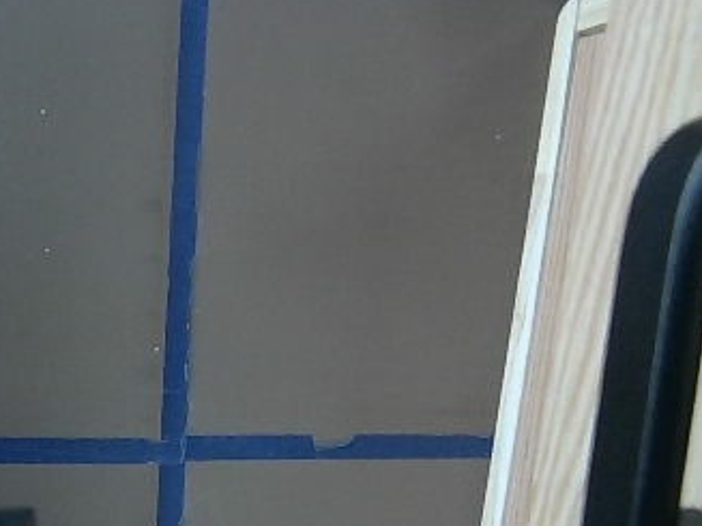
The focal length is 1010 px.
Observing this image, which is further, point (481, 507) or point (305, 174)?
point (481, 507)

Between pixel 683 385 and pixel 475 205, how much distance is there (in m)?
0.27

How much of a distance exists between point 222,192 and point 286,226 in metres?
0.03

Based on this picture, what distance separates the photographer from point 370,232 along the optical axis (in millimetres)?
384

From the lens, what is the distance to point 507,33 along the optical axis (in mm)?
392

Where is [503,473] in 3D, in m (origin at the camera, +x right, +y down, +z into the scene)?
(0.059, 0.082, 0.395)

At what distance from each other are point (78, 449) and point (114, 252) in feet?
0.24

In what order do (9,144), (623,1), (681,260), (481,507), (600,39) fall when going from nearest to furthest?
(681,260) → (623,1) → (9,144) → (600,39) → (481,507)

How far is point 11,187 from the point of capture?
0.35m

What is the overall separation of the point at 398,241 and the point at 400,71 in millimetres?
64

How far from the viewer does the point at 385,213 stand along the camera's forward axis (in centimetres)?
38.5

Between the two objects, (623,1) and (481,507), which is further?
(481,507)

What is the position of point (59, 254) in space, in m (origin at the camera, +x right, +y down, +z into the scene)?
(-0.104, -0.003, 0.352)

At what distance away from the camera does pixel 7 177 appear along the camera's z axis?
34.5 cm

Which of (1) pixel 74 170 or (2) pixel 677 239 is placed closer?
(2) pixel 677 239

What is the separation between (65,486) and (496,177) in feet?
0.66

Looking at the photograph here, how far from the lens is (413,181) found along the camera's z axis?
387 millimetres

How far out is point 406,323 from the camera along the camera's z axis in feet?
1.28

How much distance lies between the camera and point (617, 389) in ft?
0.45

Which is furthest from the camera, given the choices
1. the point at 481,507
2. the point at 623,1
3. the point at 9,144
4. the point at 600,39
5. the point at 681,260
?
the point at 481,507

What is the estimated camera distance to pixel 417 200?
1.273 ft

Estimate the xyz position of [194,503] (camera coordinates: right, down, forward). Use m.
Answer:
(-0.059, 0.091, 0.375)

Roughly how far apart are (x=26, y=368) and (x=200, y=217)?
8.3 cm
